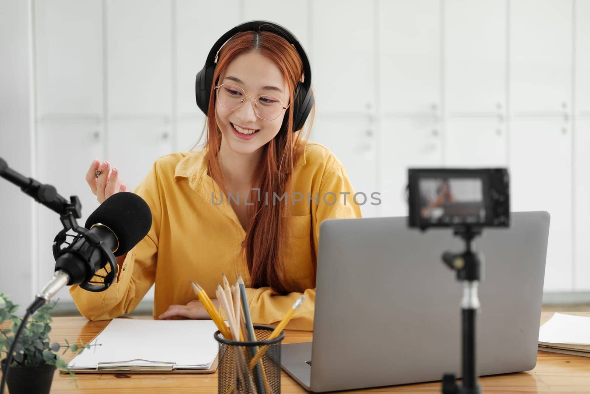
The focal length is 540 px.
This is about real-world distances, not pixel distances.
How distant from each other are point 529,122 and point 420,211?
301 centimetres

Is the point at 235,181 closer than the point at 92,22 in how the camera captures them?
Yes

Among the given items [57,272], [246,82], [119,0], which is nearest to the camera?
[57,272]

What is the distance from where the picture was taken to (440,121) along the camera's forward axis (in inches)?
122

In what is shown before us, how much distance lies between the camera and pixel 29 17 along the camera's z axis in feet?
9.39

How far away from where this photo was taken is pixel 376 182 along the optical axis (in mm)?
3109

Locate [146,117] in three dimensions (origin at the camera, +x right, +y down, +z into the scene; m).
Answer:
(-0.82, -0.44, 2.98)

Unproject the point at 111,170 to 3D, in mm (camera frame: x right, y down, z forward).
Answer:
(-387, -55, 1147)

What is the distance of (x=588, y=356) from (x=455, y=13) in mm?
2507

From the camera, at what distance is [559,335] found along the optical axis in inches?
39.4

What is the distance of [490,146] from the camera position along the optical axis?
123 inches

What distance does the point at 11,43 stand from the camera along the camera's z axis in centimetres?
284

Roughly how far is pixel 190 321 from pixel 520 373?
61cm

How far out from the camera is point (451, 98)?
309cm

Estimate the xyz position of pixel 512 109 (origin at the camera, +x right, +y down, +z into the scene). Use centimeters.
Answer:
(125, -50, 312)

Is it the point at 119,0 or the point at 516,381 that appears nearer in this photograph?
the point at 516,381

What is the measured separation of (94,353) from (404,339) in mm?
508

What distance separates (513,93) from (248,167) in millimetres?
2198

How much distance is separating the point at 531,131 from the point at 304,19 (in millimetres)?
1458

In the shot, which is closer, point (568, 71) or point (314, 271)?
point (314, 271)

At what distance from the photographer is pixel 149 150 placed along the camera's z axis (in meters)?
2.99

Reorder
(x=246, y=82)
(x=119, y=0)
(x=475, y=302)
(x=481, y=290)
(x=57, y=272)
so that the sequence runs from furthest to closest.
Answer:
(x=119, y=0) → (x=246, y=82) → (x=481, y=290) → (x=57, y=272) → (x=475, y=302)

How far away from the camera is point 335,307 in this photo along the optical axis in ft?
2.31
